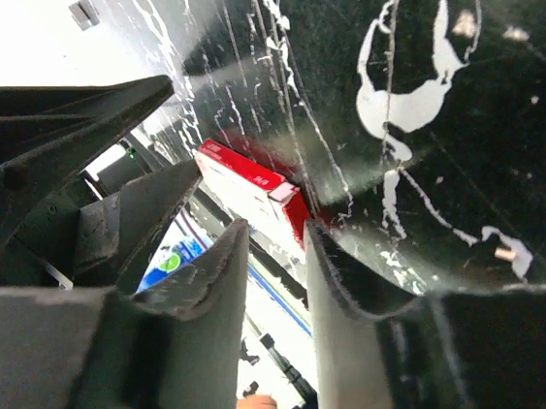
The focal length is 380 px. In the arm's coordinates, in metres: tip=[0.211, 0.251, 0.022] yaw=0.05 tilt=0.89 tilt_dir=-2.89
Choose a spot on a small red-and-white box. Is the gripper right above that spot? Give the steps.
Small red-and-white box: pixel (260, 195)
Where the gripper would land: (287, 222)
Offset right in the picture ≈ -0.017 m
Offset up in the picture ≈ -0.001 m
Picture right, in the arm's axes = (cos(yaw), sin(yaw)) = (cos(0.05), sin(0.05)) = (0.999, 0.050)
Picture up, in the arm's axes = (-sin(yaw), cos(yaw)) = (-0.050, 0.999)
Move = offset right × picture right + offset up × picture up = -0.017 × (0.999, 0.050) + (-0.001) × (-0.050, 0.999) = (-0.017, -0.002) m
Goal = tip + move = (0.211, 0.251) + (-0.017, -0.002) = (0.194, 0.249) m
Length of the move = √((-0.017)² + (-0.002)²) = 0.017 m
Lined up (within 0.02 m)? 0.017 < 0.02, so yes
